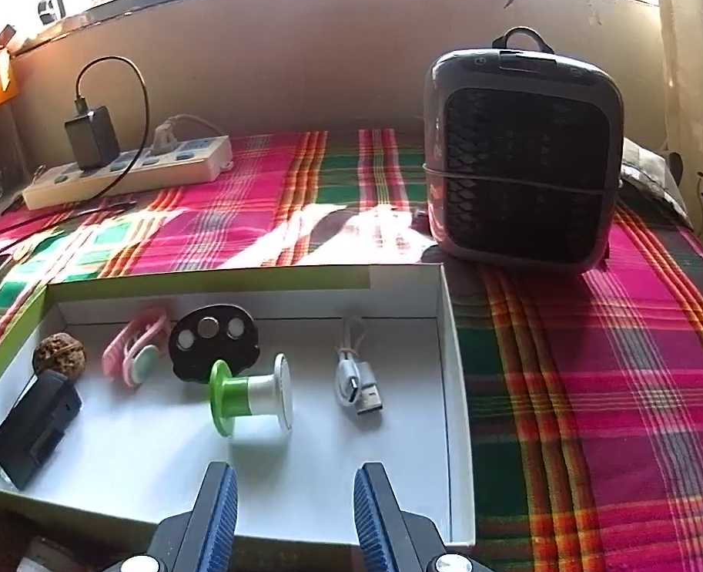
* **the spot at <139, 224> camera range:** 15.0in
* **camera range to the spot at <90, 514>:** 5.0in
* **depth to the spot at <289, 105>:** 22.1in
